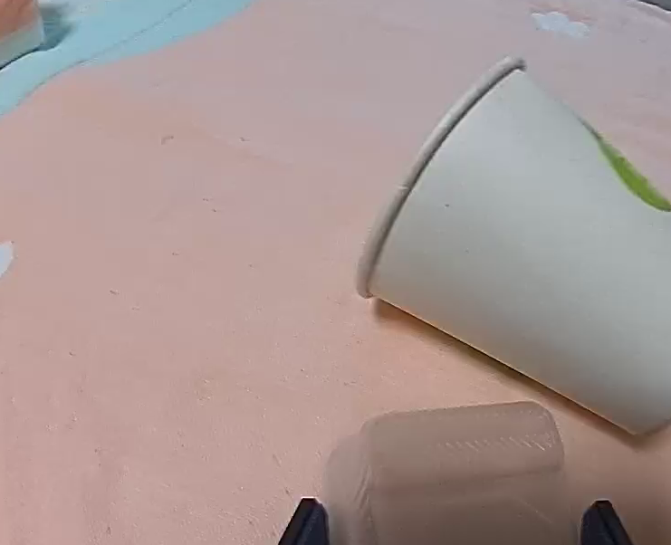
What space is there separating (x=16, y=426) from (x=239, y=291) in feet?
0.26

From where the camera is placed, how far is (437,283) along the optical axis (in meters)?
0.12

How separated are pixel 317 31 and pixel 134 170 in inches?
5.49

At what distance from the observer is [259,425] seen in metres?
0.14

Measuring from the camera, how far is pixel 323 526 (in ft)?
0.35

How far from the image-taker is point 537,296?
0.11 meters

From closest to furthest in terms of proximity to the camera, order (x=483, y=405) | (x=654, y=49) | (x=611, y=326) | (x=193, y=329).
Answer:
(x=611, y=326)
(x=483, y=405)
(x=193, y=329)
(x=654, y=49)

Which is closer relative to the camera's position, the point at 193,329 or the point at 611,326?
the point at 611,326

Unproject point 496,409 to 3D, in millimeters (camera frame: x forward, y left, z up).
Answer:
(131, -40, -34)

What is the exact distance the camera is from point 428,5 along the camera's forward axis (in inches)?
12.83

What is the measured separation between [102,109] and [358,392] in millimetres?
187

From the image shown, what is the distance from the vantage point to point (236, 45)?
277mm

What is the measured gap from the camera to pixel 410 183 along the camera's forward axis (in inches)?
4.55

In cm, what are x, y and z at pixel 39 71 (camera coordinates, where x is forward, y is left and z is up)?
(27.3, 17.2, 11.9)

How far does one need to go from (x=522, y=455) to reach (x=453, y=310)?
1.53 inches

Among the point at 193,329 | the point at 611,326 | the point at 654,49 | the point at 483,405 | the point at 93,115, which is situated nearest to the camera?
the point at 611,326

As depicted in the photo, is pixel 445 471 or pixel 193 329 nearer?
pixel 445 471

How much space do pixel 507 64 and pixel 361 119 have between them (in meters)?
0.12

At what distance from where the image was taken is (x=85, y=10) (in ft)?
1.07

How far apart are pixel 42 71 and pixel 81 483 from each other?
9.72 inches

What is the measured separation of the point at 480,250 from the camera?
0.12 meters

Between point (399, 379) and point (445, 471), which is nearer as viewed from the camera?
point (445, 471)

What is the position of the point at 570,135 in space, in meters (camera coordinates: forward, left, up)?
(0.113, -0.050, 0.032)
